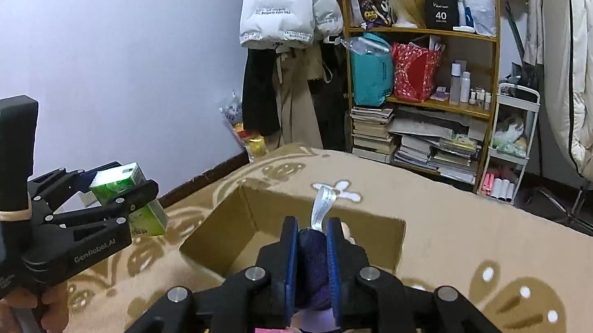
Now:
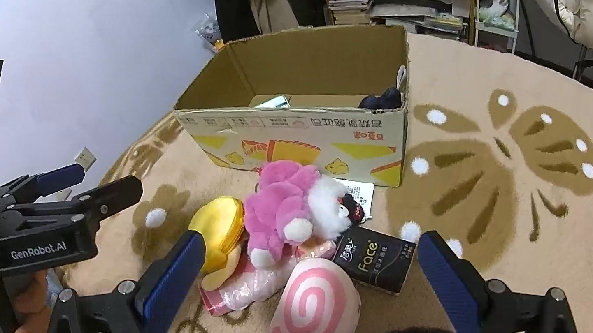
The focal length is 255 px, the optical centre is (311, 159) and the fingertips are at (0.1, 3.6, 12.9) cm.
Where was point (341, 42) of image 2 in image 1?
[344, 220]
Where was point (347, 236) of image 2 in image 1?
out of view
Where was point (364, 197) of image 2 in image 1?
out of view
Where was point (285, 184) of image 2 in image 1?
out of view
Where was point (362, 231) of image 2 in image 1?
out of view
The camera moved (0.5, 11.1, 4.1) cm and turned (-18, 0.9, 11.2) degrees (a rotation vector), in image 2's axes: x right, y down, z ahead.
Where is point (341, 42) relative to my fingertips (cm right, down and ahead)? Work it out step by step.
In image 1: (344, 220)
Lens distortion: too large to triangulate
Depth ~ 28.5 cm
Right of the camera ~ 3.6 cm
Down from the camera ~ -14.3 cm
Offset = (right, down, depth) - fingertips = (3.6, -14.3, 28.5) - (0.1, 3.6, 12.9) = (3.5, -17.9, 15.6) cm
Would the fingertips close on that exact spot? no
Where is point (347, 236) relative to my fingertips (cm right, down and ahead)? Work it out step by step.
In image 1: out of view, so can't triangulate
Depth ~ 21.6 cm
Right of the camera ~ 3.1 cm
Down from the camera ~ 6.8 cm
Offset = (right, down, depth) - fingertips = (3.1, 6.8, 21.6) - (0.1, 3.6, 12.9) = (3.0, 3.2, 8.7) cm
Would the fingertips close on that exact spot? no
